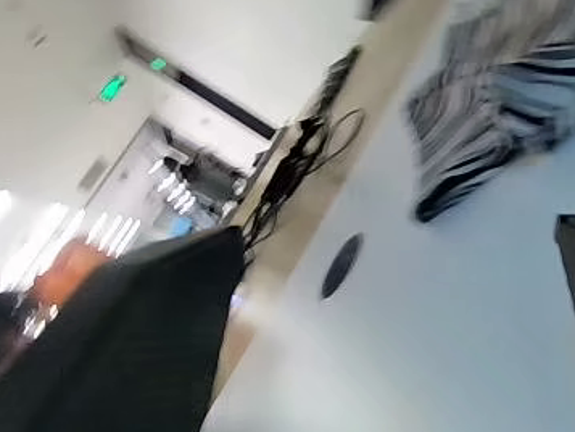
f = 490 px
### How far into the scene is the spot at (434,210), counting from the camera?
25.5 centimeters.

